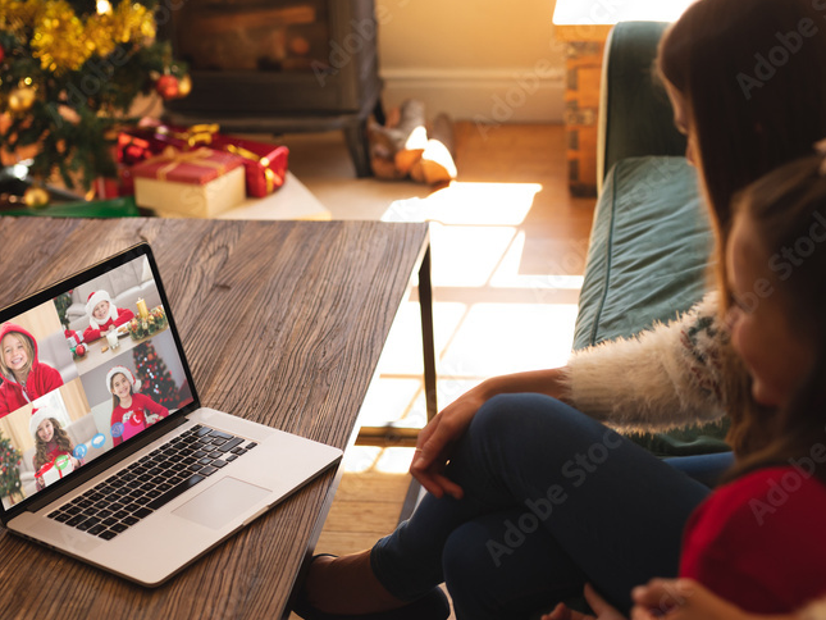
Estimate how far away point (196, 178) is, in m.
2.930
